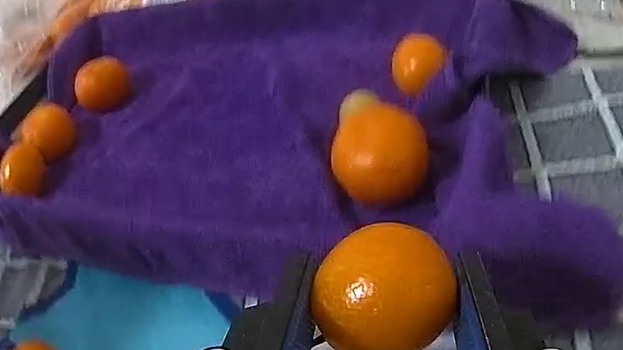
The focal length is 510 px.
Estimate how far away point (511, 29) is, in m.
0.274
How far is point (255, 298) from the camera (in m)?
0.197
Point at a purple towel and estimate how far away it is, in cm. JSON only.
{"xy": [203, 181], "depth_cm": 25.0}
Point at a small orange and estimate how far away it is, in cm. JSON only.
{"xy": [385, 288], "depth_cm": 9.8}
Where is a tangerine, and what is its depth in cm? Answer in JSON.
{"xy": [417, 59], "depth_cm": 25.9}
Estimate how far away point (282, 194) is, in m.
0.234
